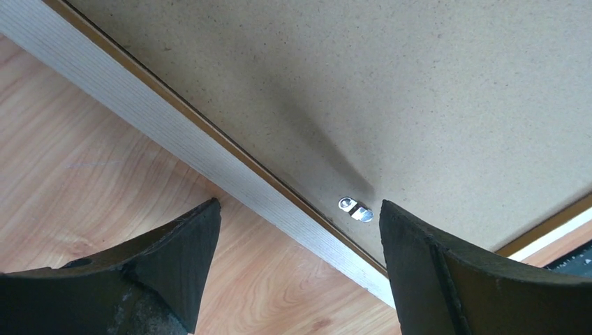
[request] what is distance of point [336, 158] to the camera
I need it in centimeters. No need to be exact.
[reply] About 15 centimeters.
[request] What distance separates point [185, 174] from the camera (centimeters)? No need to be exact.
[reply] About 14 centimeters.
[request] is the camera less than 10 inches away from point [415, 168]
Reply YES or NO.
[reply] YES.
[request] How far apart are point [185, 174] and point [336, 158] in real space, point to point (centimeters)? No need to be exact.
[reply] About 7 centimeters.
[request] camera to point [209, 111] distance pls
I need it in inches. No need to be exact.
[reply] About 5 inches.
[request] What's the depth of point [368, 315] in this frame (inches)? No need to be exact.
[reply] About 10 inches.
